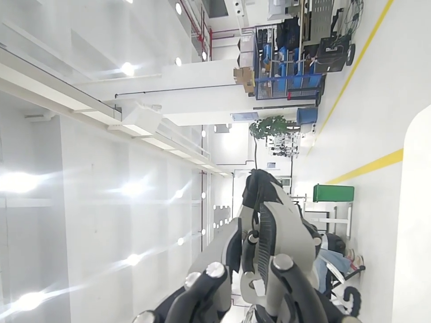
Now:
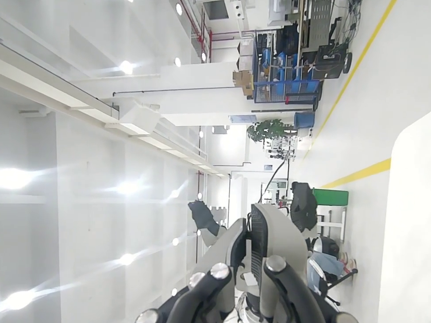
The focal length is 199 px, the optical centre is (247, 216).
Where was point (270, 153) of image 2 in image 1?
[273, 151]
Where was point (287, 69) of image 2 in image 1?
[289, 64]
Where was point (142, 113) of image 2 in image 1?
[144, 114]
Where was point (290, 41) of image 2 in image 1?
[291, 36]
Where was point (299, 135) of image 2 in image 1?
[302, 132]
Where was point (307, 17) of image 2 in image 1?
[308, 10]
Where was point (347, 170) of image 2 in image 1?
[352, 165]
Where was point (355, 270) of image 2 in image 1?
[362, 267]
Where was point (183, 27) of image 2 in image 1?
[183, 26]
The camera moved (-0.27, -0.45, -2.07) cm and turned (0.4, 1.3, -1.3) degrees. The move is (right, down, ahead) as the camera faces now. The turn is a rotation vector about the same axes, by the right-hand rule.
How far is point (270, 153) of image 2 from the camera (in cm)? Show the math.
Match in image 1: (273, 151)
Lens distortion: small
Corrected for the turn = (273, 151) rotated by (-0.4, -1.3, 1.3) degrees = (270, 153)
Parallax in x = 270 - 270 = 0 px, too small to triangulate
Depth by eye: about 719.4 cm
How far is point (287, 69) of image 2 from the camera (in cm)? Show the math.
Match in image 1: (289, 64)
Lens distortion: small
Corrected for the turn = (289, 64) rotated by (-0.4, -1.3, 1.3) degrees = (287, 68)
Parallax in y = 68 - 69 = -1 px, too small to triangulate
Depth by eye: about 427.3 cm
